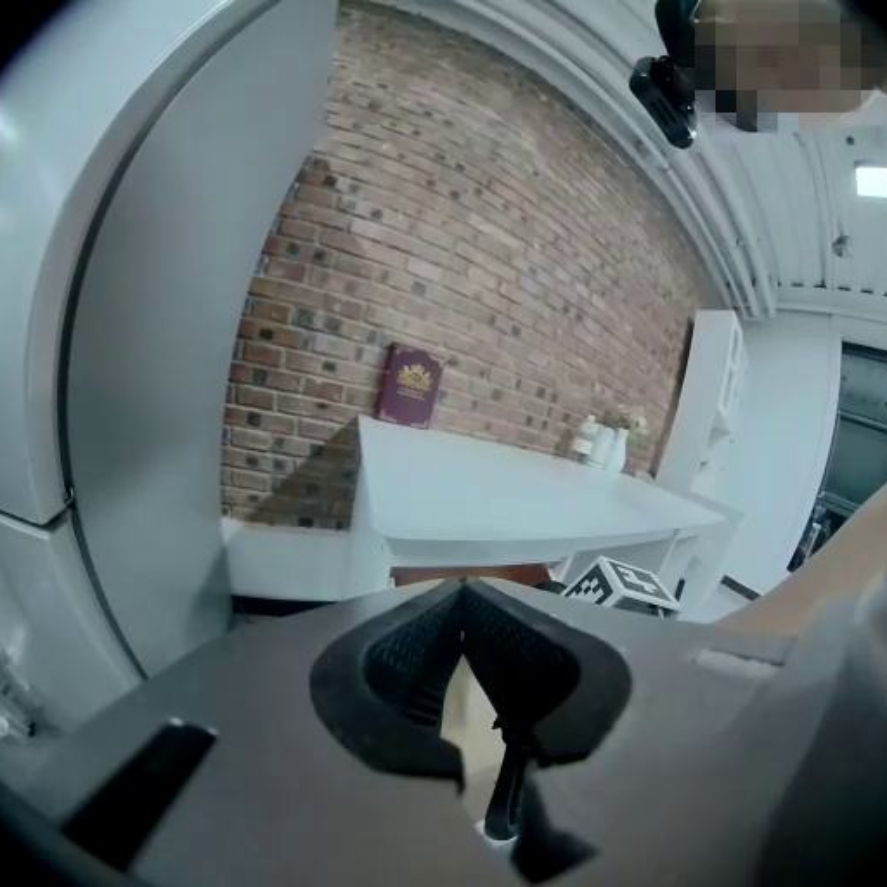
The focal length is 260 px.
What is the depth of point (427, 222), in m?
0.647
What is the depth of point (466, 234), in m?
0.706
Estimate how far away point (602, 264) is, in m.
0.954
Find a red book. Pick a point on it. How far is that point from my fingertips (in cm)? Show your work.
Where the fingertips would meet: pixel (481, 565), depth: about 11.0 cm
Red book: pixel (409, 387), depth: about 71.9 cm
Ahead = object depth - fingertip depth = 71.9 - 11.0 = 60.9 cm
Right of the fingertips: about -16.0 cm
Down from the fingertips: about -21.6 cm
Straight-line distance = sqrt(ahead^2 + right^2 + down^2) = sqrt(60.9^2 + (-16.0)^2 + (-21.6)^2) = 66.6 cm
